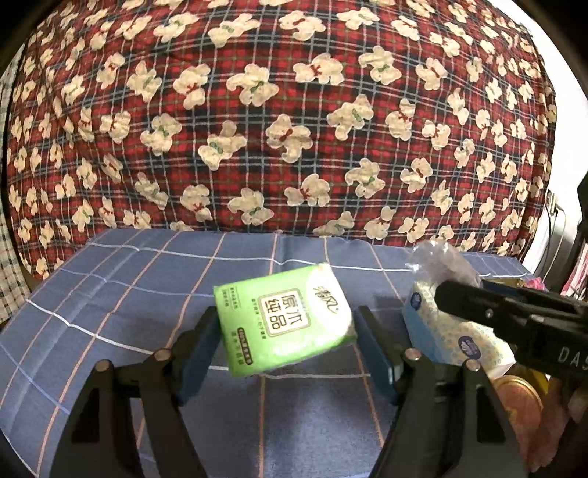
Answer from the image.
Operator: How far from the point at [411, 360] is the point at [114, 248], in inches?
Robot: Close to 16.7 in.
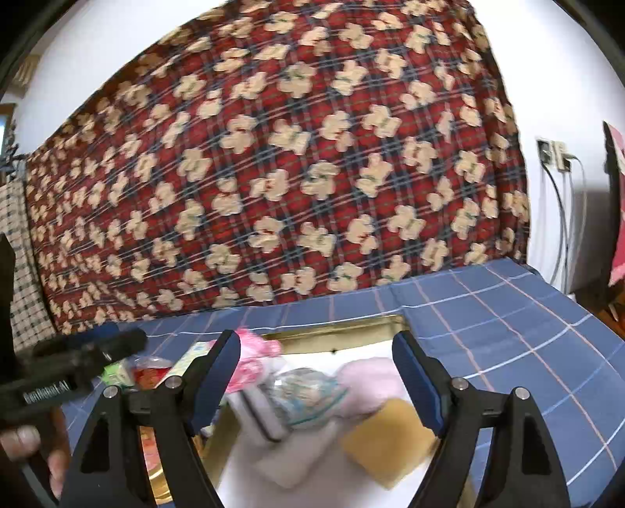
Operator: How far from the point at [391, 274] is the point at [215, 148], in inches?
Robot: Close to 17.5 in.
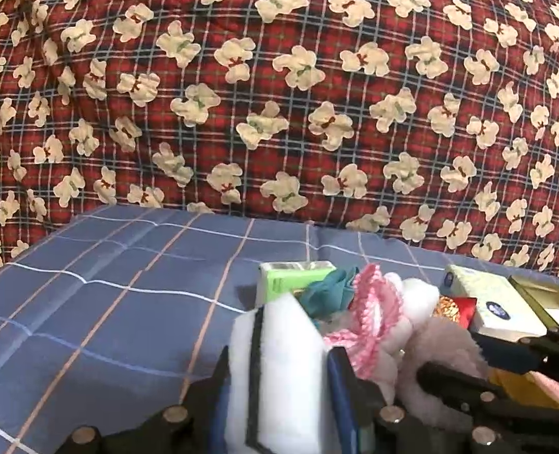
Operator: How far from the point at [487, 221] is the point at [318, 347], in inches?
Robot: Close to 23.0 in.
